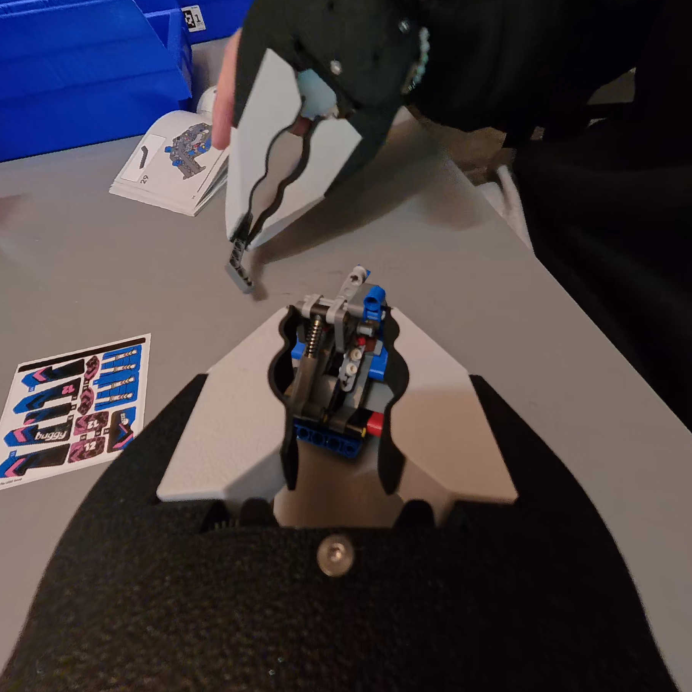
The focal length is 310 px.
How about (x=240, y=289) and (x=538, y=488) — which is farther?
(x=240, y=289)

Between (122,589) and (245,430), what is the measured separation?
0.035 m

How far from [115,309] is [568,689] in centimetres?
26.9

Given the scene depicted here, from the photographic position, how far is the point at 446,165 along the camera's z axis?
0.921 ft

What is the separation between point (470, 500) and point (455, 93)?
1.049 feet

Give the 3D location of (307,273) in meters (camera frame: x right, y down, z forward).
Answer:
(-0.028, -0.054, 0.224)

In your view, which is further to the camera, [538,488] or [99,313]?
[99,313]

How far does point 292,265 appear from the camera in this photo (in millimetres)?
229

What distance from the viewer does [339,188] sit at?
27.3 centimetres

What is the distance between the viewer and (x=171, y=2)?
0.384 metres

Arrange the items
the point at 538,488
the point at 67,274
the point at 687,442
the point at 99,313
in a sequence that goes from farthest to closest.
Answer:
1. the point at 67,274
2. the point at 99,313
3. the point at 687,442
4. the point at 538,488

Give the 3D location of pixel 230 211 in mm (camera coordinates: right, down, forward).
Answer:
(-73, -86, 192)

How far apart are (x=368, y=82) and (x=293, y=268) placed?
0.386 feet

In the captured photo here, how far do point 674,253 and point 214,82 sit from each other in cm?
51.4

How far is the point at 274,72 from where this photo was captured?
0.522 ft

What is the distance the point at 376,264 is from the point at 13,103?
1.269 ft

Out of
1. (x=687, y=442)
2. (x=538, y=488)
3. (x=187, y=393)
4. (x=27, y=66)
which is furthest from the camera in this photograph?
(x=27, y=66)

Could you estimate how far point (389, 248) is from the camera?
23.2 cm

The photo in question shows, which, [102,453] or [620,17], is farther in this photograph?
[620,17]

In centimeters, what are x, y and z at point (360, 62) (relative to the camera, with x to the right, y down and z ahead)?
(0.8, -15.4, 16.5)

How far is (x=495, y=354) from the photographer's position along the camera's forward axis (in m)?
0.185

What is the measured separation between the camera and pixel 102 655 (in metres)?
0.040

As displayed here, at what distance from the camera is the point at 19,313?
0.711ft
